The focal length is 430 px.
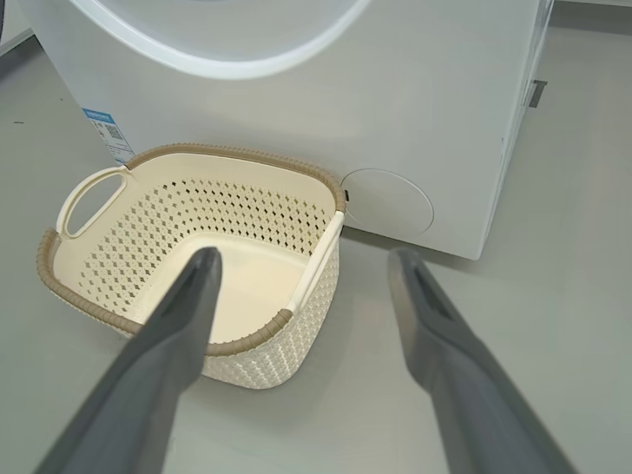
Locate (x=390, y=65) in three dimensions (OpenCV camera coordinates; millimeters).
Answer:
(60, -140, 355)

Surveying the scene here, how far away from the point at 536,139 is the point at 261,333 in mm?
516

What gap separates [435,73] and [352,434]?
1.042ft

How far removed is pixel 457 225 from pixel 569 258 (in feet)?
0.470

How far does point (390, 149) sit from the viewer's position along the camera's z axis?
1.366 ft

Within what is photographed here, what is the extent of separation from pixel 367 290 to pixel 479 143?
19.8cm

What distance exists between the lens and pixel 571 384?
390 mm

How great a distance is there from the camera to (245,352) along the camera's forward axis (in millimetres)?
332

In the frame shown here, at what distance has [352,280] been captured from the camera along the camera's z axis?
50.2 cm

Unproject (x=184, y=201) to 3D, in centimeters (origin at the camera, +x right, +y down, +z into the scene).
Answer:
(-17.0, -4.6, 53.7)

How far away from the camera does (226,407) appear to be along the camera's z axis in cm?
40.9

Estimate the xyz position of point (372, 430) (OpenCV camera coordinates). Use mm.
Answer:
(51, 176, 381)

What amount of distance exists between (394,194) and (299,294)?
0.591ft

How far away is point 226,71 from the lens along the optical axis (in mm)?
435

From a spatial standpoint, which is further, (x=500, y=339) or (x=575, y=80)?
(x=575, y=80)

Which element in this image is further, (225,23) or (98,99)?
(98,99)

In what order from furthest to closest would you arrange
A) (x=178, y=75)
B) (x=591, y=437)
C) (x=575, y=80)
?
(x=575, y=80) > (x=178, y=75) > (x=591, y=437)

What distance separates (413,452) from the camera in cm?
36.4

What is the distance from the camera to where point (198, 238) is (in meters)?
0.559

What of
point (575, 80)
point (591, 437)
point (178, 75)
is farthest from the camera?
point (575, 80)

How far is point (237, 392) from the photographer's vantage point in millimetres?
418

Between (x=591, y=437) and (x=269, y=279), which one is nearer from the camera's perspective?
(x=591, y=437)

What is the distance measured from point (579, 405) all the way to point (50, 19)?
69.2 centimetres
